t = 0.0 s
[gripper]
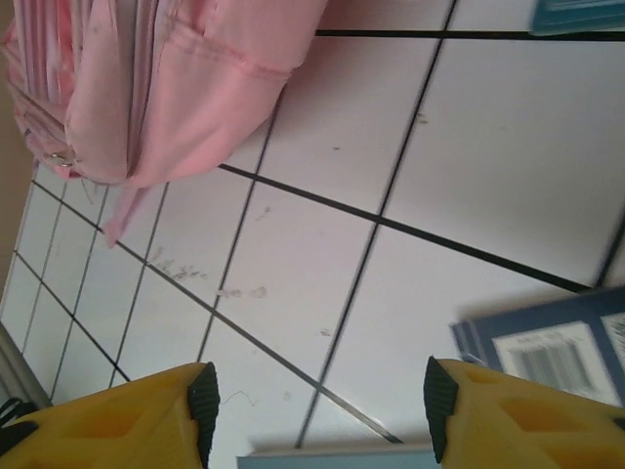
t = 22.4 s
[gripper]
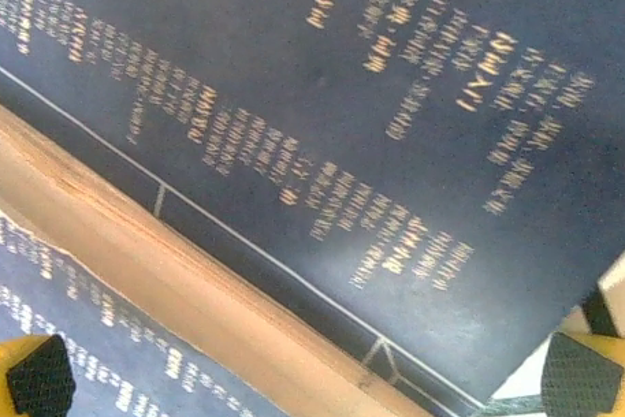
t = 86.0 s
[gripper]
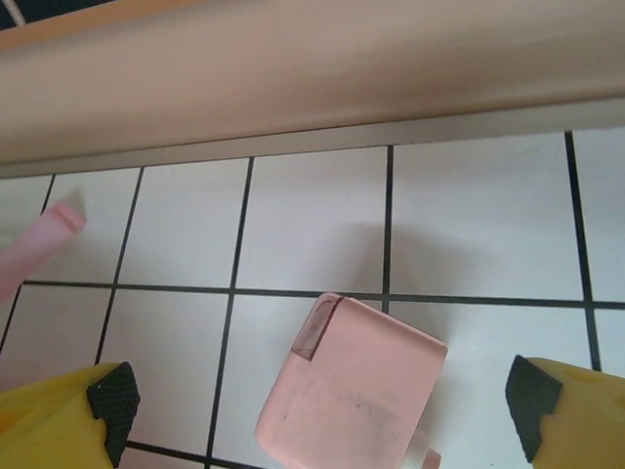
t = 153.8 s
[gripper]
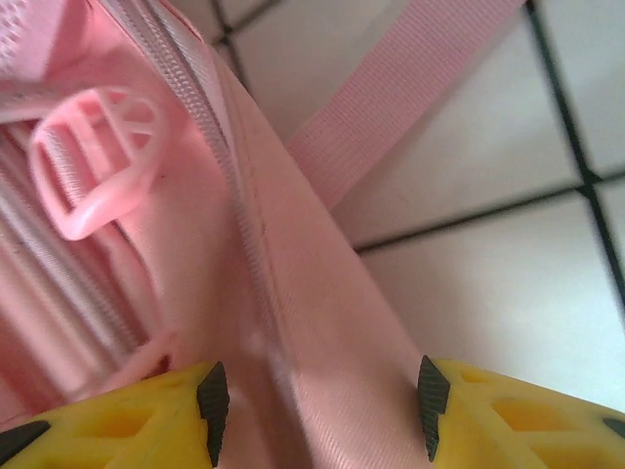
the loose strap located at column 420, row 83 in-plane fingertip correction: 1.3 inches to the right, 2.4 inches up
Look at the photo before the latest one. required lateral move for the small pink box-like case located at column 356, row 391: right
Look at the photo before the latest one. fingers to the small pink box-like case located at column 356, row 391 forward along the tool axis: 1.8 inches
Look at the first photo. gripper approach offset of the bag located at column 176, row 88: 4.7 inches
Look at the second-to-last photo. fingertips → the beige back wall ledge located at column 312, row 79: 7.5 inches
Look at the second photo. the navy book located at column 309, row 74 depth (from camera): 3.1 inches
